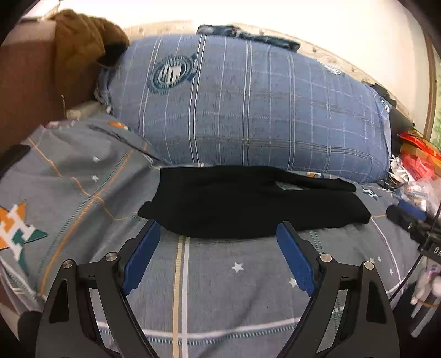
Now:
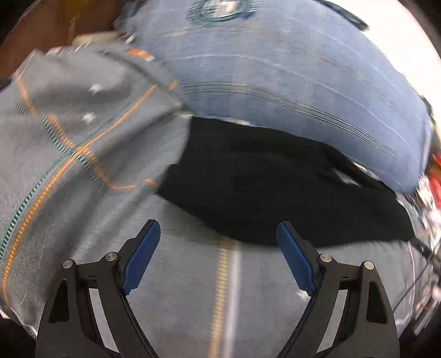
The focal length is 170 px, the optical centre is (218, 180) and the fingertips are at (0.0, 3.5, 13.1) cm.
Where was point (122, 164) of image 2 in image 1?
[119, 205]
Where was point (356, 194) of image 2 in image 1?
[300, 196]
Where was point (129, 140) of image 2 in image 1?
[121, 189]
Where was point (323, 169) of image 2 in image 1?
[262, 186]
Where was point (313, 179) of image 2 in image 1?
[258, 194]
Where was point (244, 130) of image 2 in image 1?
[202, 170]
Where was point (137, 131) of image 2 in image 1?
[126, 183]
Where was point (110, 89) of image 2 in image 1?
[105, 159]
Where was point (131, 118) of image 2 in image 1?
[121, 174]
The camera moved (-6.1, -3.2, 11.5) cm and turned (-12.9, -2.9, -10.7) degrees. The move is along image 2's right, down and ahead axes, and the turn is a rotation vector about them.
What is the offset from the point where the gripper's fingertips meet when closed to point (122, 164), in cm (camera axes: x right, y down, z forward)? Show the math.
In image 1: (119, 205)
Lens distortion: too large to triangulate
Depth by eye ≈ 18.0 cm
Right of the camera ≈ -11.4 cm
Down from the camera ≈ -1.9 cm
From the fingertips = (right, down, depth) - fingertips = (-11.4, -1.9, 18.0) - (0.0, 3.5, 13.1) = (-11.4, -5.4, 4.9) cm
Between the fingers? no
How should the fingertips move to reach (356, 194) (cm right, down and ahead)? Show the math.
In image 1: (300, 196)
Lens distortion: too large to triangulate
Depth by eye ≈ 22.3 cm
Right of the camera ≈ 24.1 cm
Down from the camera ≈ 2.5 cm
From the fingertips = (right, down, depth) - fingertips = (24.1, 2.5, 22.3) - (0.0, 3.5, 13.1) = (24.1, -1.0, 9.2) cm
Between the fingers? no
